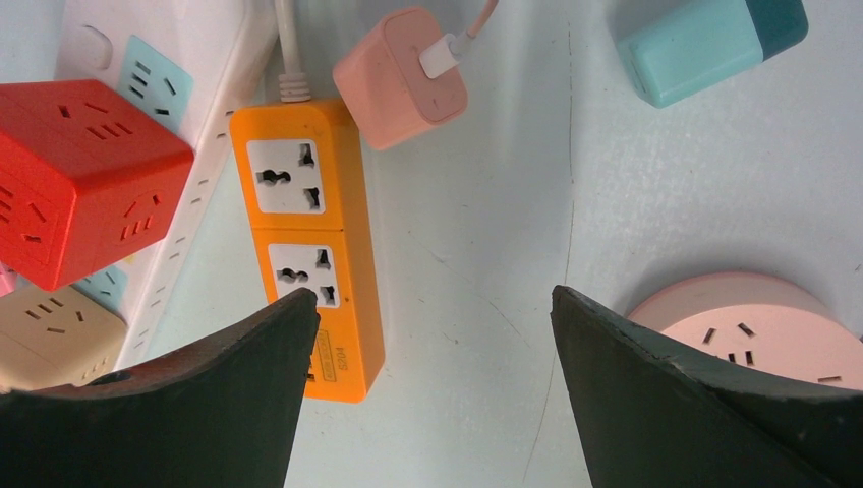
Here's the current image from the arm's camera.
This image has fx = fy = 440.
Operator: Would at least one of these be false in the camera view: 'the orange power strip is right of the gripper', 'the gripper is left of the orange power strip'?
[1] no
[2] yes
Robot: 2
Operator: When a scanner sweeps this picture from top to bottom, does it reach the orange power strip earlier than the pink charger?
[1] no
[2] yes
Robot: 1
Operator: Turn the image upside down: which of the teal block at (702, 46) or the orange power strip would now appear lower?
[1] the teal block
[2] the orange power strip
Robot: 1
Operator: Pulling a string tight with the orange power strip as the anchor and the pink round socket as the far end, which way does it stretch in the image, left or right?
[1] left
[2] right
Robot: 2
Operator: Moving the teal block at (702, 46) and the orange power strip only sideways so that one eclipses the other as seen from the camera, which gets eclipsed, the orange power strip or the teal block at (702, 46)?
[1] the teal block
[2] the orange power strip
Robot: 2
Operator: Counting sideways only, which of the teal block at (702, 46) or the pink charger sits farther from the right side of the frame?
[1] the pink charger
[2] the teal block
Robot: 1
